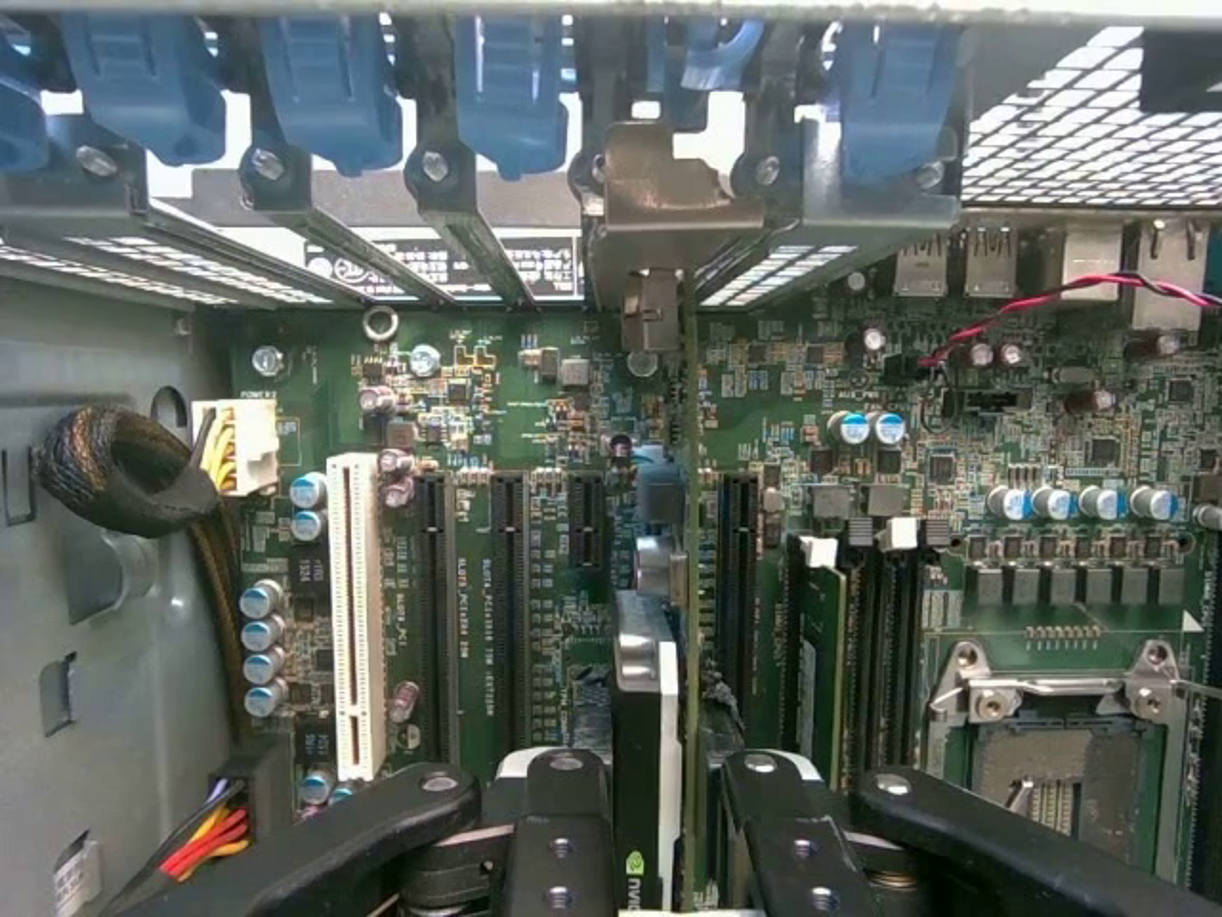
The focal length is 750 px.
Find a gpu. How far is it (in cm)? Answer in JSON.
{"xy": [648, 717], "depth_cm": 13.1}
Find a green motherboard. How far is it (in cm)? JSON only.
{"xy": [556, 383], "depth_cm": 20.4}
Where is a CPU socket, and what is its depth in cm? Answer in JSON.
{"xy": [1070, 747], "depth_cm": 21.5}
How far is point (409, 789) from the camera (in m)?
0.097
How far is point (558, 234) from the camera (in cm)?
20.1
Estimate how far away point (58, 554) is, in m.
0.147
